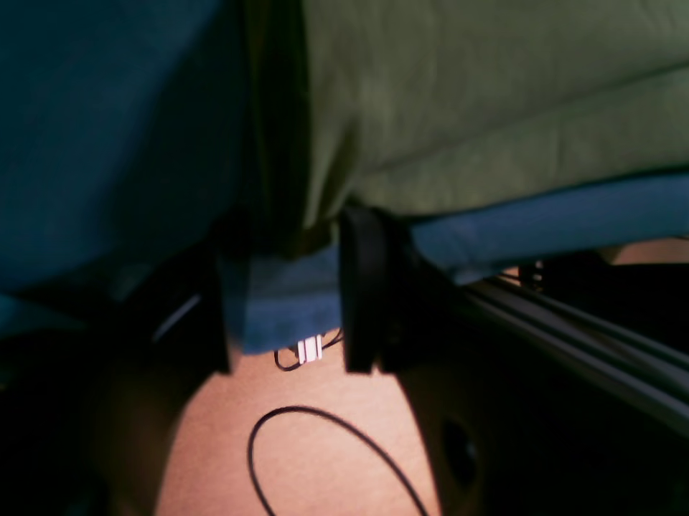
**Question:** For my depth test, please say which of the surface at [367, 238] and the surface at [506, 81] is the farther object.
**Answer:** the surface at [506, 81]

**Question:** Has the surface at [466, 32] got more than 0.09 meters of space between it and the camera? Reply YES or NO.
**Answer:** YES

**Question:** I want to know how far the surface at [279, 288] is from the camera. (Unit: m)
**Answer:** about 0.132 meters

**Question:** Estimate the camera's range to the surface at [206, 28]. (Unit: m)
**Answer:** about 0.100 meters

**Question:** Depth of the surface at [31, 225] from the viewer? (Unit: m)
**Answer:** about 0.097 meters

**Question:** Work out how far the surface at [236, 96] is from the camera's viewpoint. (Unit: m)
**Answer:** about 0.108 meters

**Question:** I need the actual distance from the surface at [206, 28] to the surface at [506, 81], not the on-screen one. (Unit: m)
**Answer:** about 0.100 meters

